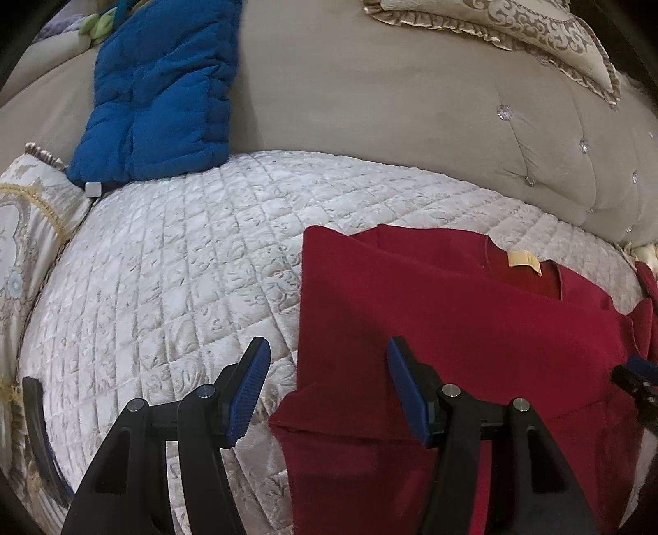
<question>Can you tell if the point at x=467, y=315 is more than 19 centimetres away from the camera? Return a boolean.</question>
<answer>false</answer>
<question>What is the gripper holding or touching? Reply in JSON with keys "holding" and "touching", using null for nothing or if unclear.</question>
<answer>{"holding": null, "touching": null}</answer>
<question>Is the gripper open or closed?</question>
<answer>The gripper is open.</answer>
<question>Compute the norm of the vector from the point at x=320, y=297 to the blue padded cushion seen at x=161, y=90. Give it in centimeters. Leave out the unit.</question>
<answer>46.3</answer>
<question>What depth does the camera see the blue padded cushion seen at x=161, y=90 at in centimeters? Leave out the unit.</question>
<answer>27.7</answer>
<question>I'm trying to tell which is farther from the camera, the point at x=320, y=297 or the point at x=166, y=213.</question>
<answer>point at x=166, y=213</answer>
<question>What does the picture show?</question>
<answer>Black gripper fingers with blue pads reach over a dark red garment on a white quilted sofa or bed, with a blue cushion and patterned pillows around it.</answer>
